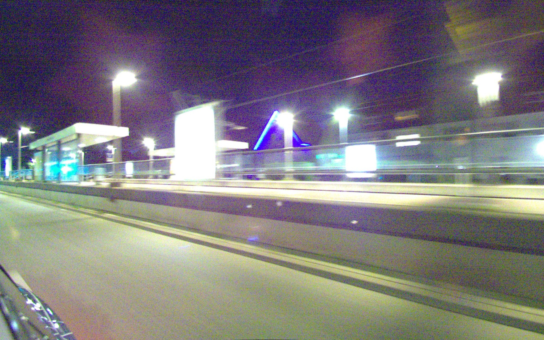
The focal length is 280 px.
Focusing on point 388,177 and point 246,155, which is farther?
point 388,177

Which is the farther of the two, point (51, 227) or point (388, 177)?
point (388, 177)

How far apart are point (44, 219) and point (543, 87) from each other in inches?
1455

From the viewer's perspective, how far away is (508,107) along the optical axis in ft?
88.2

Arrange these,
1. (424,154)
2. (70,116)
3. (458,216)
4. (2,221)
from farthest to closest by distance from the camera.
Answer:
(70,116) → (424,154) → (2,221) → (458,216)

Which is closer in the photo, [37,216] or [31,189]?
[37,216]

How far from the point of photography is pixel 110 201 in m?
10.4

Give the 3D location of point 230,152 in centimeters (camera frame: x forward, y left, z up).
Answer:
(634, 83, 35)

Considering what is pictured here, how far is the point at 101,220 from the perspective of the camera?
371 inches

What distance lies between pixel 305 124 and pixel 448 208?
47.7 m

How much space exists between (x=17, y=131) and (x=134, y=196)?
21.8 metres

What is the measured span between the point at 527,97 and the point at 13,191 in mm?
46552

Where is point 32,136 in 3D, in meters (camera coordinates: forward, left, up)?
(79.43, 66.16, 8.79)

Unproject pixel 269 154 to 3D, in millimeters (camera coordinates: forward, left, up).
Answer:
(5641, -39, 288)

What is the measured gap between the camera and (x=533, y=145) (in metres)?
25.3

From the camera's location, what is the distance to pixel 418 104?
109 feet

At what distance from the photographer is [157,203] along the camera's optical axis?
8.07m

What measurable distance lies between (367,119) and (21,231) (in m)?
35.0

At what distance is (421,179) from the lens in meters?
21.6

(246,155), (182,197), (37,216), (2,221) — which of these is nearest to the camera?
(246,155)

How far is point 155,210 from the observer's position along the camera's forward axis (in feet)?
27.3

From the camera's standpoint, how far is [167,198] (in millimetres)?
7613

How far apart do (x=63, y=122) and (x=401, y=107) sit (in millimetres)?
75674
